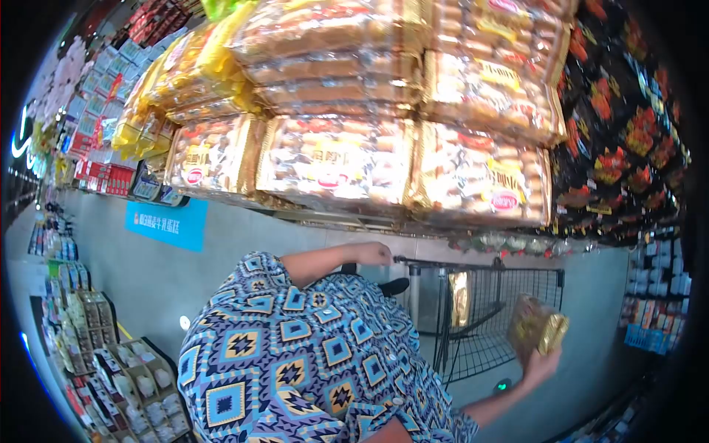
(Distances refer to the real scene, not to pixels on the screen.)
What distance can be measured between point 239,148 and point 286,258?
0.862 ft

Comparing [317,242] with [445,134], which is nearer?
[445,134]

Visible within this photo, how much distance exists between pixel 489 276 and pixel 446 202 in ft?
2.697

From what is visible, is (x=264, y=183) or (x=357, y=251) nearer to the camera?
(x=264, y=183)

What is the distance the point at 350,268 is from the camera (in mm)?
1454

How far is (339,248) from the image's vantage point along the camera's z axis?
51.6cm

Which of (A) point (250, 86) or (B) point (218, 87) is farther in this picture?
(A) point (250, 86)

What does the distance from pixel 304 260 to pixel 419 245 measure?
1098 mm

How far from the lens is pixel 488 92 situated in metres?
0.333

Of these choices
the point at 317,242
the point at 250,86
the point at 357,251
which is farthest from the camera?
the point at 317,242

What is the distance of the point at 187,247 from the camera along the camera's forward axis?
5.410 feet

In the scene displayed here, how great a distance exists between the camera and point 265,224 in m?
1.481

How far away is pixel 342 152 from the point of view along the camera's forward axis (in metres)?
0.455

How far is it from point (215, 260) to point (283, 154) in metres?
1.490

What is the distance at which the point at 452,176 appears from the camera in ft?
1.406

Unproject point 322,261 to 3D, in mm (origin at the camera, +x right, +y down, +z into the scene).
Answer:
(-64, 89, 490)

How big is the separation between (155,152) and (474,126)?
34.60 inches

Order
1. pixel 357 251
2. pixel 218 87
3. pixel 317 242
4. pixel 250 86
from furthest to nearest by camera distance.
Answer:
pixel 317 242, pixel 357 251, pixel 250 86, pixel 218 87

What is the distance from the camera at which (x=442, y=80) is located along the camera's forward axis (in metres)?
0.345

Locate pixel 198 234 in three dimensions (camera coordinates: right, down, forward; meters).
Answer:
(-1.322, 0.118, 1.639)

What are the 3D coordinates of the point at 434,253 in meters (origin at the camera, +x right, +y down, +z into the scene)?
(0.535, 0.211, 1.390)

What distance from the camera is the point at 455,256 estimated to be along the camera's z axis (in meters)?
1.368

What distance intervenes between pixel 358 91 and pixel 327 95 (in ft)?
0.220
